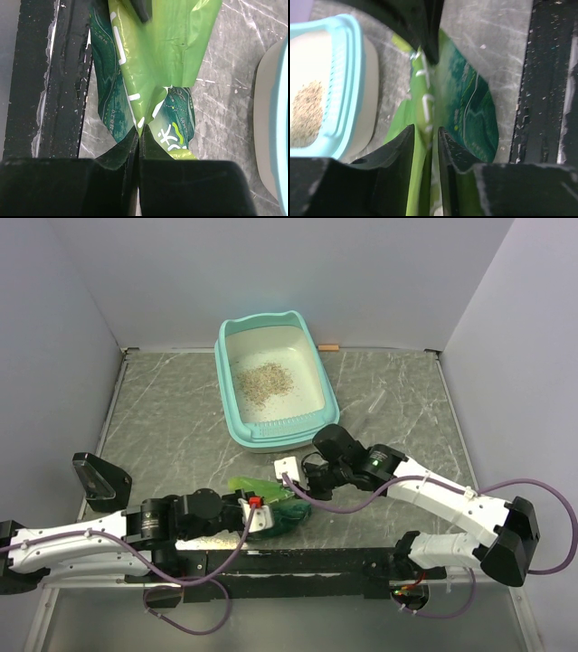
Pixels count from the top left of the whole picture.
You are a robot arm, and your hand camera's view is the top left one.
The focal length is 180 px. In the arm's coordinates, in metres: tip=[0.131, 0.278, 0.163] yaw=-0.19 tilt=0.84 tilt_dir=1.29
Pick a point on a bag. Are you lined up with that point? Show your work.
Bag: at (157, 50)
Where the gripper would land if lowered straight down: (136, 115)
Error right in the picture: about 0.012 m
Error up in the picture: about 0.062 m
Picture right, in the arm's axes = (cos(yaw), sin(yaw)) = (cos(-0.19), sin(-0.19)) = (0.982, -0.189)
Picture up, in the arm's axes = (-sin(yaw), cos(yaw)) = (0.189, 0.982)
Move = error right * picture right + error up * picture up = 0.012 * (0.982, -0.189) + 0.062 * (0.189, 0.982) = (0.024, 0.059) m
Goal = tip + move = (0.131, 0.278) + (0.024, 0.059) = (0.155, 0.337) m
Distance to move = sqrt(0.024^2 + 0.059^2) = 0.064 m
Lined up (within 0.02 m)? 0.064 >= 0.02, so no
